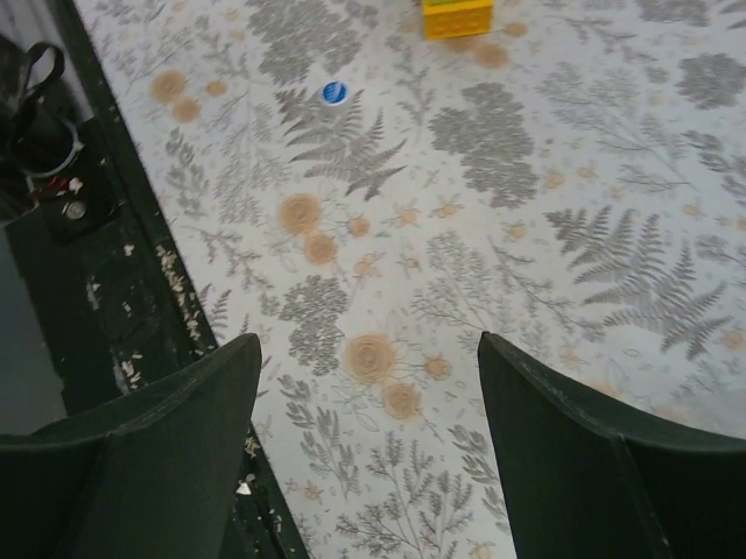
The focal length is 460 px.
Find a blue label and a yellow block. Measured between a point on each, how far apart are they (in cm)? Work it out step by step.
Blue label: at (335, 90), depth ≈ 43.4 cm
Yellow block: at (459, 18), depth ≈ 42.8 cm
Gap in the image plane ≈ 13.5 cm
Depth gap = 43.4 − 42.8 = 0.6 cm
Total distance = √(gap in the image plane² + depth gap²) = √(13.5² + 0.6²) = 13.5 cm
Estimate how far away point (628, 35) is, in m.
0.425
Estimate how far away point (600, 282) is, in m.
0.366
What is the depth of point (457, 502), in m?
0.335
